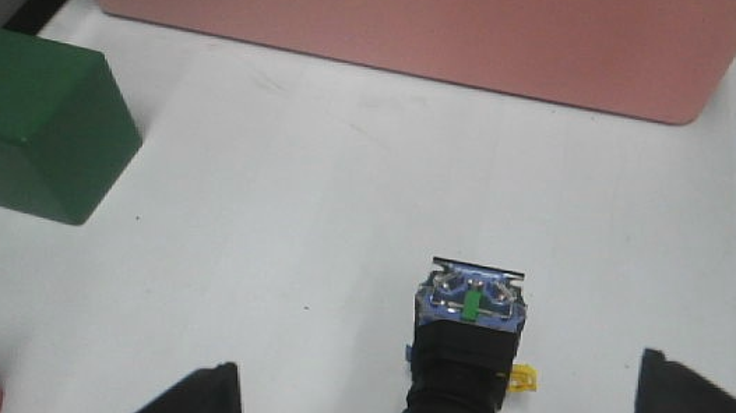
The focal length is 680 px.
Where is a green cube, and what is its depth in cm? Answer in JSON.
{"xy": [63, 137], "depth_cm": 25.0}
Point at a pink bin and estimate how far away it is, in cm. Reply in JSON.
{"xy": [631, 29], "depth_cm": 27.3}
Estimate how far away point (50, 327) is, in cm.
24.7
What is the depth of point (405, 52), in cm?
31.2
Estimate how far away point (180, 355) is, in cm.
24.3
